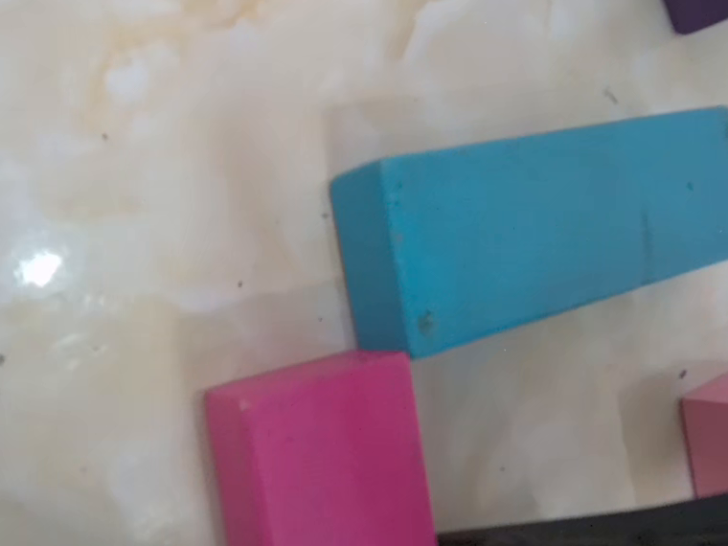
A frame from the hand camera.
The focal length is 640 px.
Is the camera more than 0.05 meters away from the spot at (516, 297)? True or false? True
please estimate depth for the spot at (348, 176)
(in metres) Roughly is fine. About 0.11 meters
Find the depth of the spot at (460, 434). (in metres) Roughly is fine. About 0.12 meters
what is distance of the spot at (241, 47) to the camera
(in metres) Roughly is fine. About 0.10 meters
